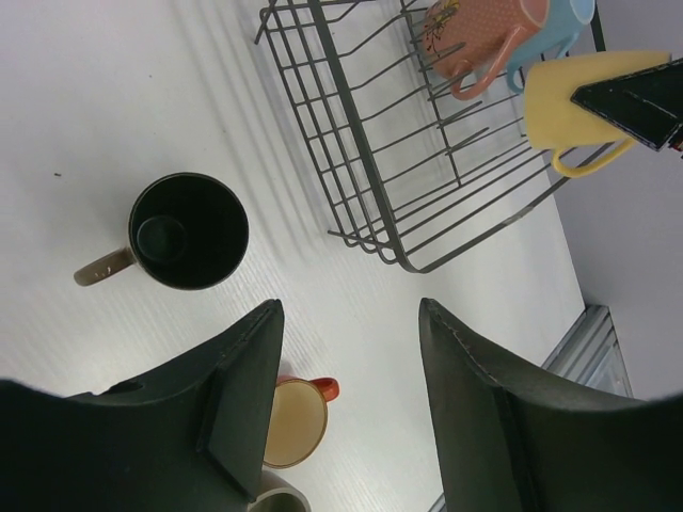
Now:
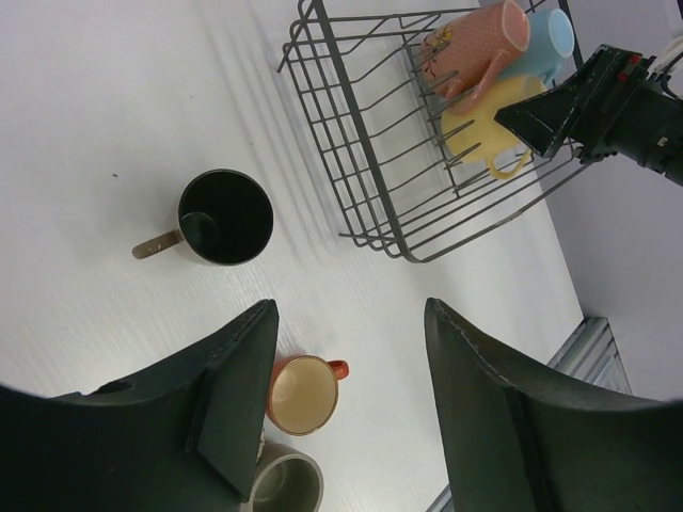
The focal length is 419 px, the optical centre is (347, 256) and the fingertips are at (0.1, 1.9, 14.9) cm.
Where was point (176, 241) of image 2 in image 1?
[129, 263]
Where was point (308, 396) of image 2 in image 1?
[294, 425]
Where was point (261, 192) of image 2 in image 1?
[233, 197]
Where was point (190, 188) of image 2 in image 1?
[144, 197]
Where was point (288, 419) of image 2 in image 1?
[272, 452]
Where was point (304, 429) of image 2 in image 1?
[290, 460]
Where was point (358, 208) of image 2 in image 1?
[348, 204]
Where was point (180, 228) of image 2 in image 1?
[132, 246]
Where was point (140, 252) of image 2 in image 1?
[84, 278]
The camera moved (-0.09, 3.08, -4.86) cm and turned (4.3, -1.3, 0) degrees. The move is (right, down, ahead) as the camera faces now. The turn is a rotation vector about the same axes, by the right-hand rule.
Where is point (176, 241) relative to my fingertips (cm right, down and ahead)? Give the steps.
Same point in image 1: (129, 263)
Lens distortion: small
With the camera's turn undone = (129, 263) rotated by (-4.3, 1.3, 0) degrees = (140, 294)
Parallax in y = 294 - 241 = 53 px
Pixels from centre = 294 - 256 = 38 px
Depth = (focal length · move down - pixels from centre · move ahead) / parallax = (419 · 3.08 - 38 · (-4.86)) / 53 = (1290.52 - (-184.68)) / 53 = 1475.2 / 53 = 27.8 cm
Right of the camera = (x - centre x) · depth / focal length = (176 - 347) · 27.8 / 419 = -11.3 cm
Down from the camera = (y - centre y) · depth / focal length = (241 - 256) · 27.8 / 419 = -1.0 cm
From the fingertips = (right, down, depth) - fingertips = (-11.3, -1.0, 27.8) - (0.1, 1.9, 14.9) = (-11.4, -2.9, 12.9) cm
Would the fingertips close on that exact spot? no
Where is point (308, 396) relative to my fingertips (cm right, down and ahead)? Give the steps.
Same point in image 1: (294, 425)
Lens distortion: small
With the camera's turn undone = (294, 425) rotated by (-4.3, 1.3, 0) degrees = (302, 462)
Parallax in y = 462 - 396 = 66 px
Pixels from centre = 462 - 256 = 206 px
Depth = (focal length · move down - pixels from centre · move ahead) / parallax = (419 · 3.08 - 206 · (-4.86)) / 66 = (1290.52 - (-1001.16)) / 66 = 2291.68 / 66 = 34.7 cm
Right of the camera = (x - centre x) · depth / focal length = (308 - 347) · 34.7 / 419 = -3.2 cm
Down from the camera = (y - centre y) · depth / focal length = (396 - 256) · 34.7 / 419 = 11.6 cm
From the fingertips = (right, down, depth) - fingertips = (-3.2, 11.6, 34.7) - (0.1, 1.9, 14.9) = (-3.3, 9.7, 19.8) cm
Would the fingertips close on that exact spot? no
